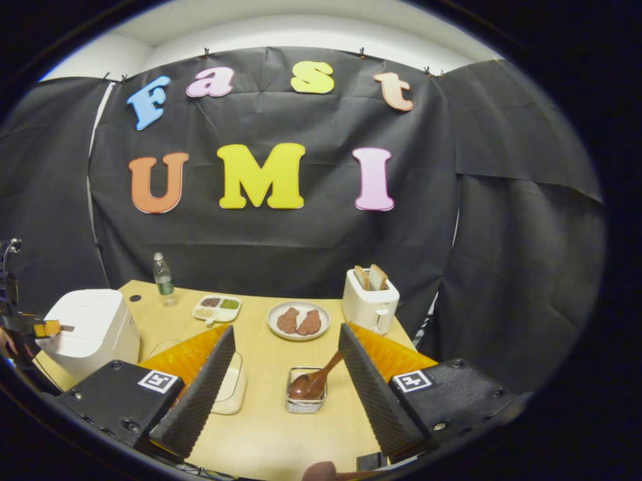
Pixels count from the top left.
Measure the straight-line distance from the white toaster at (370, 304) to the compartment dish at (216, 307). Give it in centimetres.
49.9 centimetres
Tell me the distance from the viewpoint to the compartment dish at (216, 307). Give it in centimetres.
64.0 centimetres
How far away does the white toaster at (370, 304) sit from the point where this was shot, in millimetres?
543 millimetres
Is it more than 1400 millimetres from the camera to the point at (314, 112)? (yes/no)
no
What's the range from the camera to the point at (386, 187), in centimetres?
87.5 centimetres
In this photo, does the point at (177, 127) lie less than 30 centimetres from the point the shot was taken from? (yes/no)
no
